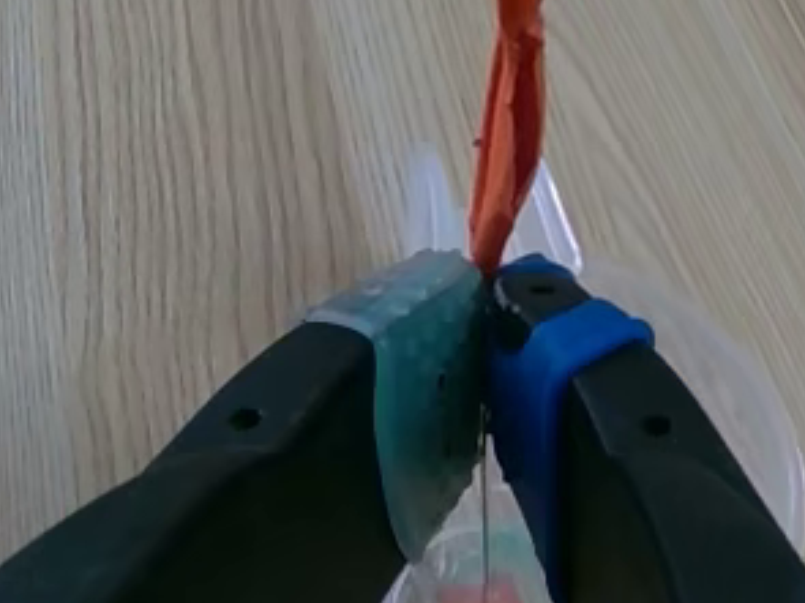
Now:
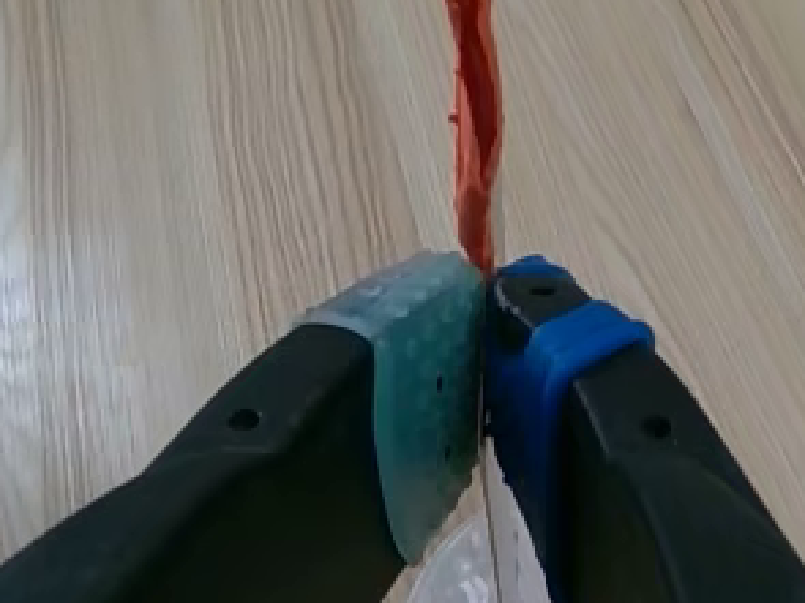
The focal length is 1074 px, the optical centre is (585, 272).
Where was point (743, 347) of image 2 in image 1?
[718, 185]
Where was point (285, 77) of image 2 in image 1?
out of view
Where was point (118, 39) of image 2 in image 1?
out of view
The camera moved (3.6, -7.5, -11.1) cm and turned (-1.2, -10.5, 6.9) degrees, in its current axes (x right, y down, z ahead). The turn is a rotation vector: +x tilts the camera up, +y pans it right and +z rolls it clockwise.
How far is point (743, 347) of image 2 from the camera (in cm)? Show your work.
Match in image 1: (718, 185)
Lens distortion: small
Corrected for the turn = (718, 185) rotated by (1.2, 10.5, -6.9) degrees = (911, 130)
Disparity in y = 130 − 347 = -217 px
Pixels from centre = 130 − 272 = -142 px
Depth = (focal length × move down − pixels from centre × move ahead) ÷ disparity = (1074 × (-7.5) − (-142) × (-11.1)) ÷ (-217) = (-8055 − 1576.2) ÷ (-217) = -9631.2 ÷ (-217) = 44.4 cm
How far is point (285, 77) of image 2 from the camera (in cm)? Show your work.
Match in image 1: out of view, so can't triangulate
Depth ≈ 52.9 cm
